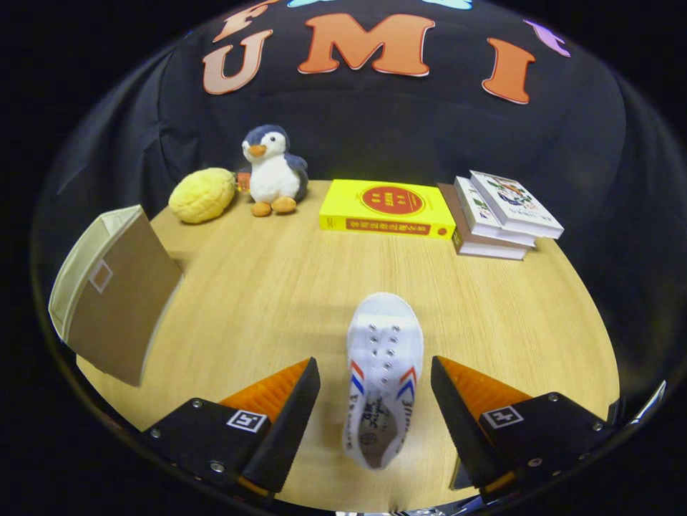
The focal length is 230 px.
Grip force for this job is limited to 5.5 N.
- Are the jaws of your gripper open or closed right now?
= The jaws are open, with one on each side of the view.
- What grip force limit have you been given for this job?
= 5.5 N
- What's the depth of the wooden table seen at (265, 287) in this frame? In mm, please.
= 340
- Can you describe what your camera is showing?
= A wide-angle view shows a white shoe between two gripper jaws on a light wooden table, with a penguin plush, a yellow round item, books and a brown box-like item around it, and a dark cloth with colourful letters behind.
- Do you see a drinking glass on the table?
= No, there is no drinking glass on the table.
